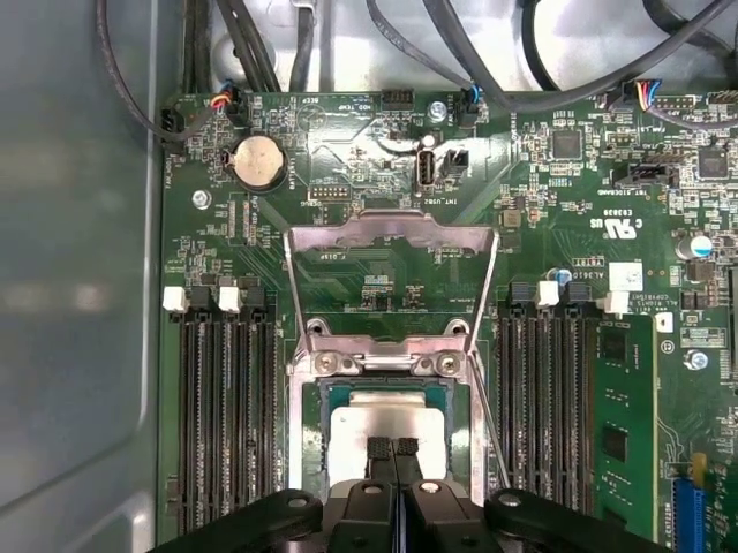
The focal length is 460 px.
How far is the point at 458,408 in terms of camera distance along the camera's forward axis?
0.574 ft

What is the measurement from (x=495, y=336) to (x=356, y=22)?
14.8cm

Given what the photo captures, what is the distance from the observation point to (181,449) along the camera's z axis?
0.580ft

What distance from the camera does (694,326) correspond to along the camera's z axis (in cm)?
17.7

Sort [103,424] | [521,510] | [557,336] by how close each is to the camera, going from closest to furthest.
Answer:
[521,510]
[103,424]
[557,336]

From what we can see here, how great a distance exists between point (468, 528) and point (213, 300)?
0.384ft

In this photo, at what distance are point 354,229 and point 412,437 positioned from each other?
0.08 metres

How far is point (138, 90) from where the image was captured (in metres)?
0.17

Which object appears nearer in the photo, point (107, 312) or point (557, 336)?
point (107, 312)

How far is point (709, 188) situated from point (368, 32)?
155 millimetres

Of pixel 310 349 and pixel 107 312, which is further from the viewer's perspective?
pixel 310 349

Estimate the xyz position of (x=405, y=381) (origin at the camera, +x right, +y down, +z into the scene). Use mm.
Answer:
(15, 38, 174)

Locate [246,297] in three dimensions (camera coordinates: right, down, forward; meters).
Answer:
(-0.044, 0.006, 0.168)

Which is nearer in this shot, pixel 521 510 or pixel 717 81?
pixel 521 510

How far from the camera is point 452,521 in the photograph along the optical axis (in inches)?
3.75

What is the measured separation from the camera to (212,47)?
7.98 inches

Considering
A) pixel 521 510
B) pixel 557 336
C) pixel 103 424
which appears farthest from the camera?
pixel 557 336

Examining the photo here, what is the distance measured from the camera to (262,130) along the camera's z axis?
0.18 m

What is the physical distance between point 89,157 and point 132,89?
0.04 metres

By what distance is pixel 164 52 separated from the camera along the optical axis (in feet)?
0.61

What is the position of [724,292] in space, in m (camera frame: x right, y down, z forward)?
(0.141, 0.004, 0.178)

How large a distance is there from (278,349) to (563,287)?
0.11m

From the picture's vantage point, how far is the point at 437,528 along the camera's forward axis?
9.2cm
